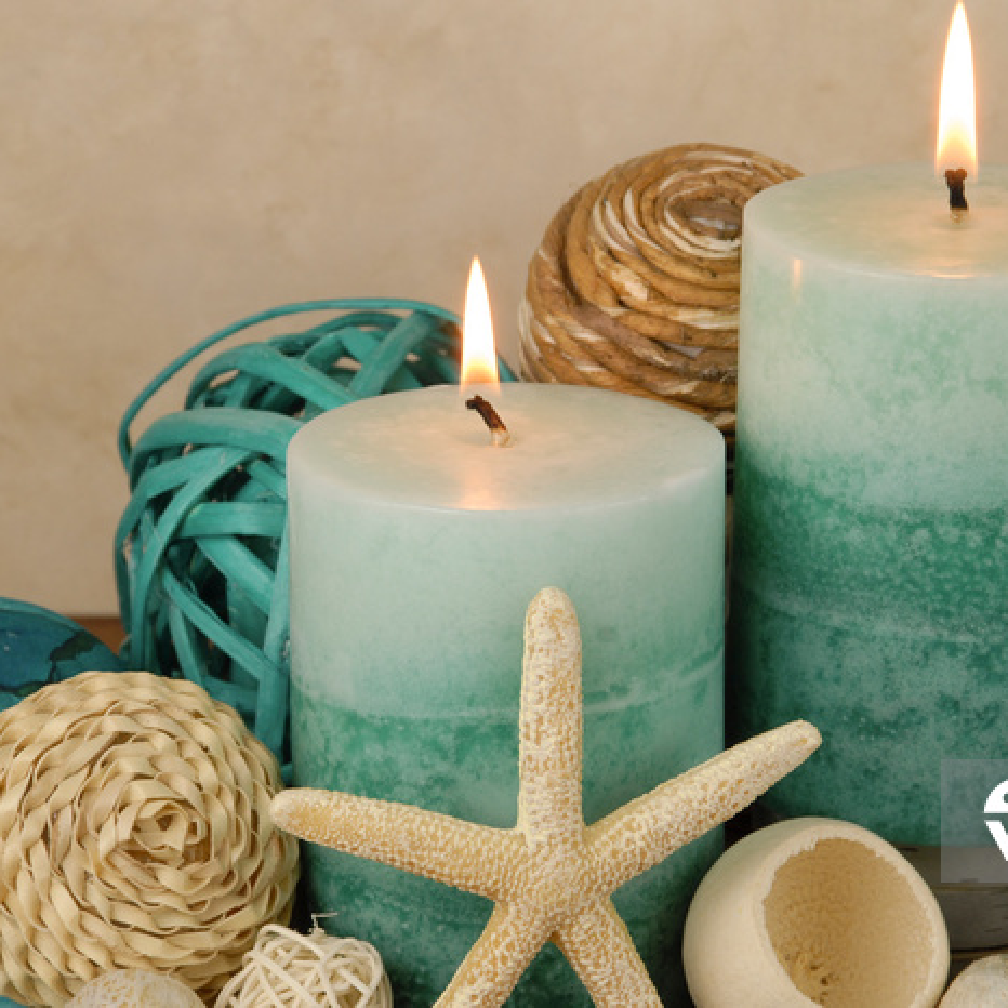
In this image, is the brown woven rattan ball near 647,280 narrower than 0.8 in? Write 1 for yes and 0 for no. 0
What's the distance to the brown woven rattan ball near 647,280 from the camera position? 20.8 in
